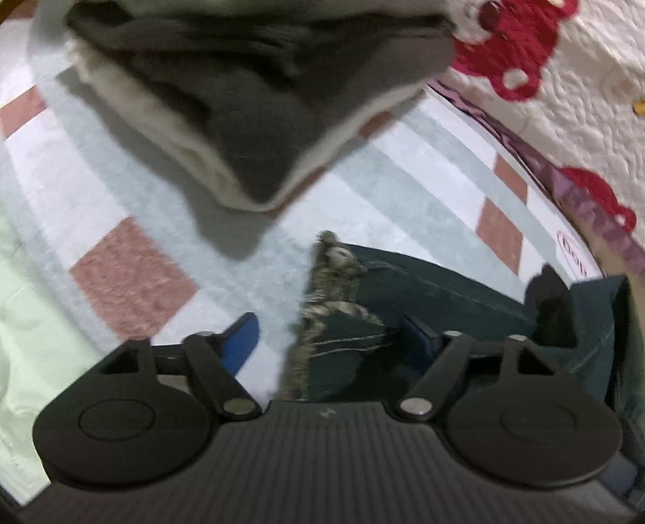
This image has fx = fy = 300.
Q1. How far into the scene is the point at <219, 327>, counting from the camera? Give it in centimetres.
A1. 14.7

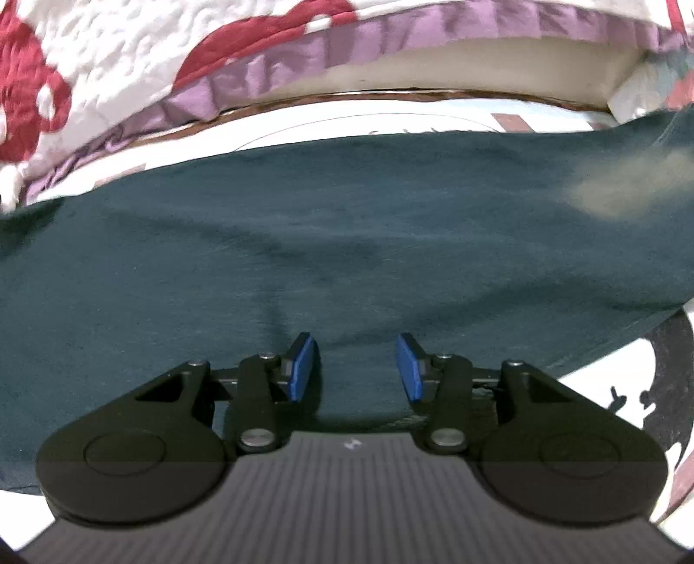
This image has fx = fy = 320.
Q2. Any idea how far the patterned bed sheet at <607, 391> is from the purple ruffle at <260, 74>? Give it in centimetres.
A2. 36.9

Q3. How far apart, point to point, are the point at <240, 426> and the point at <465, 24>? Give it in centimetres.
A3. 34.7

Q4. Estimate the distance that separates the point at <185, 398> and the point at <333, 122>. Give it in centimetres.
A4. 25.1

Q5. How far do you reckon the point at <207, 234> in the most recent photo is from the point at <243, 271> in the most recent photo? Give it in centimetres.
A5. 3.7

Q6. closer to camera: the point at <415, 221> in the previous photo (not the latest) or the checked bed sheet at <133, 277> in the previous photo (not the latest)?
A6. checked bed sheet at <133, 277> in the previous photo (not the latest)

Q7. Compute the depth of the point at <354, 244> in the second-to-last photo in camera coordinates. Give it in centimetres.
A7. 18.5

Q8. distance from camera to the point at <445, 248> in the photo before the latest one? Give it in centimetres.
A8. 23.3

